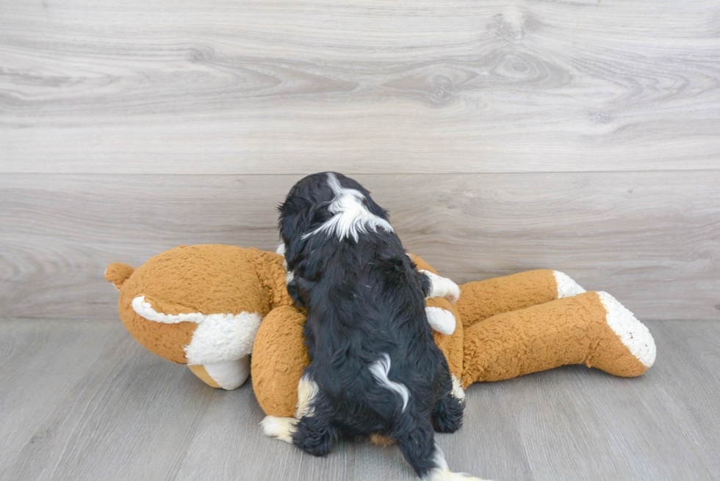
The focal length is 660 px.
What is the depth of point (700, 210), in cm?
88.7
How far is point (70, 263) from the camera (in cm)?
94.7
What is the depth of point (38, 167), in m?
0.900
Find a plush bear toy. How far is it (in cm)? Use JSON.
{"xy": [469, 329], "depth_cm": 81.9}
